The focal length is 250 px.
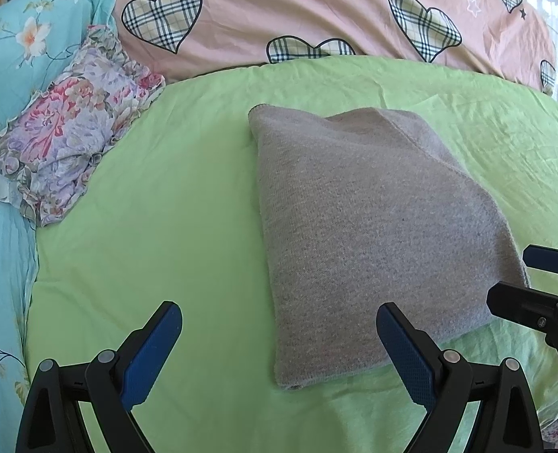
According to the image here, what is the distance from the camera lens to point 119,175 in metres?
0.339

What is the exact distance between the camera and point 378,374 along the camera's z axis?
0.478 ft

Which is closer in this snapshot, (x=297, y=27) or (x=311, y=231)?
(x=311, y=231)

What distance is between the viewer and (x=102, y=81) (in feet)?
1.170

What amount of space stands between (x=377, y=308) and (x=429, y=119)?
1.219ft

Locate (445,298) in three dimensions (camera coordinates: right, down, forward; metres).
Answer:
(0.120, 0.051, 0.144)

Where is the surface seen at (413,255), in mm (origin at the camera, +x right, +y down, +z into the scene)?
(97, 21, 160)

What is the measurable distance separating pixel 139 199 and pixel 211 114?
192 millimetres

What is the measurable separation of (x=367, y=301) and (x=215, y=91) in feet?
1.493

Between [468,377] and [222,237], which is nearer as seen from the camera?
[468,377]

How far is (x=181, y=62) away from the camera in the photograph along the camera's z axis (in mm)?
451

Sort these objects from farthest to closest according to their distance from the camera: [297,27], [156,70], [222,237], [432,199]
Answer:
1. [156,70]
2. [297,27]
3. [222,237]
4. [432,199]

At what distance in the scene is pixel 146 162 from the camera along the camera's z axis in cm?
34.5

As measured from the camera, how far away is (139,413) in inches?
5.39

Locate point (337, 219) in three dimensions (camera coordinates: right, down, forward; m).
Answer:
(0.041, -0.005, 0.172)

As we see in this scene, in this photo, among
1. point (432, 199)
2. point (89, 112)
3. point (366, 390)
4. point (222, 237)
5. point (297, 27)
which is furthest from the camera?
point (297, 27)

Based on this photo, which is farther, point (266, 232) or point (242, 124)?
point (242, 124)

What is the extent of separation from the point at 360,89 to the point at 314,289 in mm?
398

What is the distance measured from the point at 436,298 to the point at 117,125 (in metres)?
0.593

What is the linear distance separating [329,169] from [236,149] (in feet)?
0.546

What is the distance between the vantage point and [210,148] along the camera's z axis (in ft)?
1.096

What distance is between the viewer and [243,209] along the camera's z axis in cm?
25.9

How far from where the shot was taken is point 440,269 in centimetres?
15.6
